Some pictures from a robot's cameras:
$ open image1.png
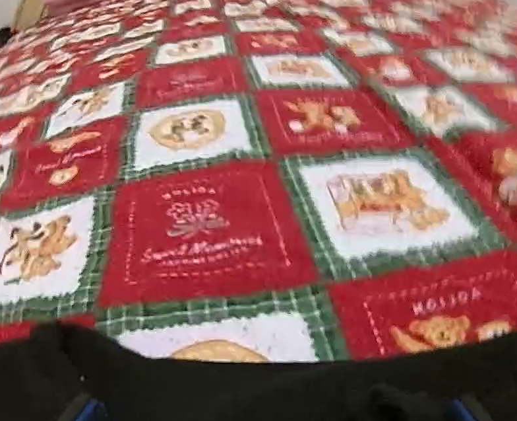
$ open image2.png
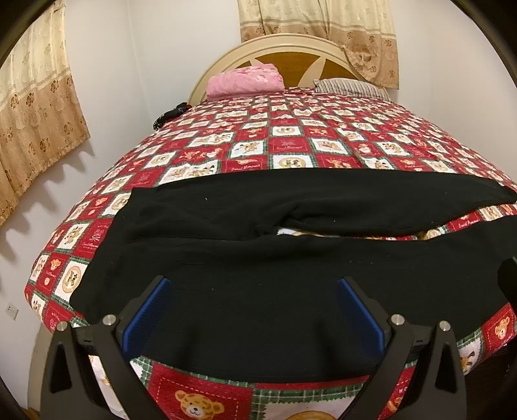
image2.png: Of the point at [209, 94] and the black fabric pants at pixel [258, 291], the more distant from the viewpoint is the point at [209, 94].
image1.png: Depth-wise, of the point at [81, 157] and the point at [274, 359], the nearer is the point at [274, 359].
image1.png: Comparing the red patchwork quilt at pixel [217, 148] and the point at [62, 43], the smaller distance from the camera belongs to the red patchwork quilt at pixel [217, 148].
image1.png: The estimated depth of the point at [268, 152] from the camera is 24.2 cm.
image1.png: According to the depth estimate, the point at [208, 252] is 18.1 cm from the camera.
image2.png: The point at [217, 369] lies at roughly 13.1 cm from the camera.
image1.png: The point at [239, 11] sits 60.8 cm from the camera.
